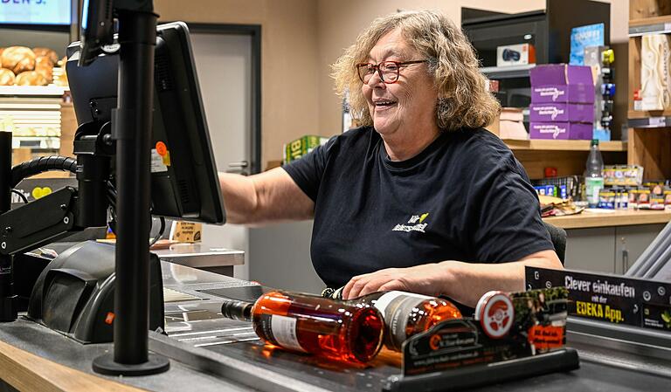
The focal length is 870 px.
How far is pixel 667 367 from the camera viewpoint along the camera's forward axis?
119 cm

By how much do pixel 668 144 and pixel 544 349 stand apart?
13.6 feet

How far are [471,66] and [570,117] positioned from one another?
247 cm

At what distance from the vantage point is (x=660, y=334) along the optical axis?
1.22 m

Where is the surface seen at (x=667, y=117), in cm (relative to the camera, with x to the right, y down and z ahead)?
(174, -41, 460)

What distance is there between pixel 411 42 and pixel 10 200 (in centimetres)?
103

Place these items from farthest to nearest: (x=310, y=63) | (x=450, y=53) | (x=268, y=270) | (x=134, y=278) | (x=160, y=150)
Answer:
1. (x=310, y=63)
2. (x=268, y=270)
3. (x=450, y=53)
4. (x=160, y=150)
5. (x=134, y=278)

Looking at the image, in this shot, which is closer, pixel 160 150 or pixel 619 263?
pixel 160 150

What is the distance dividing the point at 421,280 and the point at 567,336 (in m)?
0.35

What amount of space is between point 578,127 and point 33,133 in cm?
273

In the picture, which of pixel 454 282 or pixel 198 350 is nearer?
pixel 198 350

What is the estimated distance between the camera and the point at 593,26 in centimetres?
514

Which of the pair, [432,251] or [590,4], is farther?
[590,4]

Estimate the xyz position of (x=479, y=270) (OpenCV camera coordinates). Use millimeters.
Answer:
(289, 149, 1759)

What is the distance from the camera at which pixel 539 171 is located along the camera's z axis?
4.64 meters

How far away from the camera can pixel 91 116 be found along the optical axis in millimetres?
1598

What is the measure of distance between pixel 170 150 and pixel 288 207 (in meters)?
0.97

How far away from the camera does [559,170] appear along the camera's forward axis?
15.6 feet

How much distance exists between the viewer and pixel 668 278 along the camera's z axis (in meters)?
1.41

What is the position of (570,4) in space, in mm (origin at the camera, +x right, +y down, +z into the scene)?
(1414, -1153, 5270)

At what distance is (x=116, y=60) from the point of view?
1506 millimetres

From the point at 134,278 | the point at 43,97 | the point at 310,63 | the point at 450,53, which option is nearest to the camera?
the point at 134,278

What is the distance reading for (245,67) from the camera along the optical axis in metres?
7.92
